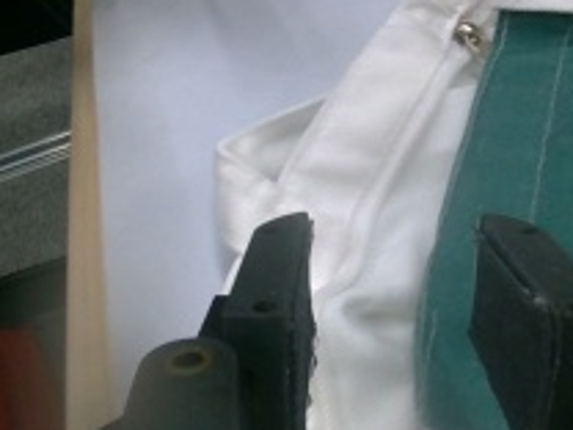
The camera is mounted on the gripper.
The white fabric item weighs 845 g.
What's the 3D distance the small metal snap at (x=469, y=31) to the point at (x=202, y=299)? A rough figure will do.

about 13 cm

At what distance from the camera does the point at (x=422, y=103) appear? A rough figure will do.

about 20 cm

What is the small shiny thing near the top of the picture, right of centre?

A metal snap or ring

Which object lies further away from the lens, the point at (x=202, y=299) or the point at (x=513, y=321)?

the point at (x=202, y=299)

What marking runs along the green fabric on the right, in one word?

Stitching

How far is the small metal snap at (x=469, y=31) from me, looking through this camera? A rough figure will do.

about 21 cm

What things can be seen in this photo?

White fabric with a loop, green fabric, a small metal fastener, black gripper fingers, a pale table surface with a wooden edge

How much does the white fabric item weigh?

845 g

